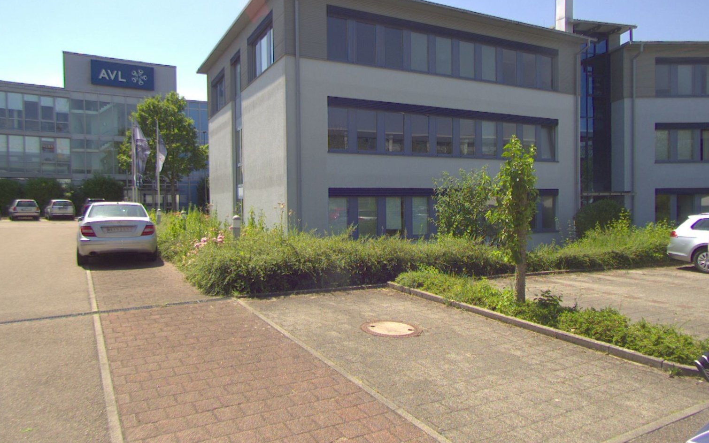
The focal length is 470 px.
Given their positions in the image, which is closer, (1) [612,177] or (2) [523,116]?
(2) [523,116]

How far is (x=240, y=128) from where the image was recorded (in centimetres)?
2183

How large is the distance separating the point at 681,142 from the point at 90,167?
4878 centimetres

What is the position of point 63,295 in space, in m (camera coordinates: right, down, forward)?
(-4.50, 1.10, 6.99)

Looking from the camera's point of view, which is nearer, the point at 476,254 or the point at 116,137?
the point at 476,254

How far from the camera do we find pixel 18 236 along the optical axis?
721 inches

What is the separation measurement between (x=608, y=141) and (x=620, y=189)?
3.30m

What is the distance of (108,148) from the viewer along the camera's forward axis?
44.8 meters

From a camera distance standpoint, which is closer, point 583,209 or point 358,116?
point 358,116

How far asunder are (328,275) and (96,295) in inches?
146

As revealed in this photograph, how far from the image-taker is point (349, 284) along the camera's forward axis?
8.29 m

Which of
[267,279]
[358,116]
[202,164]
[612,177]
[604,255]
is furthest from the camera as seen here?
[202,164]

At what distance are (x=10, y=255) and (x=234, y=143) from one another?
1204 centimetres

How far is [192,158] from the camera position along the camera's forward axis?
38.3 m

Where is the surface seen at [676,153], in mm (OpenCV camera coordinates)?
(16280, -3311, 24501)

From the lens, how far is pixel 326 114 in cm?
1659

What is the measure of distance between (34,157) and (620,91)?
44862 millimetres

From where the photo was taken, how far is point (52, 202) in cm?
3290

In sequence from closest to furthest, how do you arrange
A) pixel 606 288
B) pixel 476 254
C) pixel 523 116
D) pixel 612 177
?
pixel 606 288 < pixel 476 254 < pixel 523 116 < pixel 612 177

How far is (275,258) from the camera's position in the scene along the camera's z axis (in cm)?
754

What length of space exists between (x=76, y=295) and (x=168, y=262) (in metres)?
3.90

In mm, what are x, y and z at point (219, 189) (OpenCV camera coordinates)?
(-7515, -1688, 25449)

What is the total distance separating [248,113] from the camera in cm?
2000
